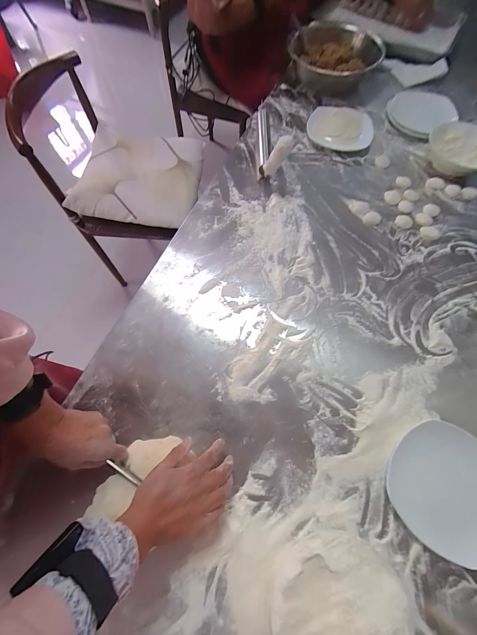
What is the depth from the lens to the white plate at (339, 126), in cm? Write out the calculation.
Opposite edges: (306, 129), (373, 129)
Actual size parallel to the image plane: about 19.8 cm
Size in the image = 373 - 306 = 67 px
Focal length: about 260 px
Distance = focal length * actual size / size in the image = 260 * 19.8 / 67 = 76.8 cm
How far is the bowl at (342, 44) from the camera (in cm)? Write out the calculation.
Opposite edges: (288, 52), (385, 52)
Actual size parallel to the image plane: about 31.0 cm
Size in the image = 385 - 288 = 97 px
Distance = focal length * actual size / size in the image = 260 * 31.0 / 97 = 83.1 cm
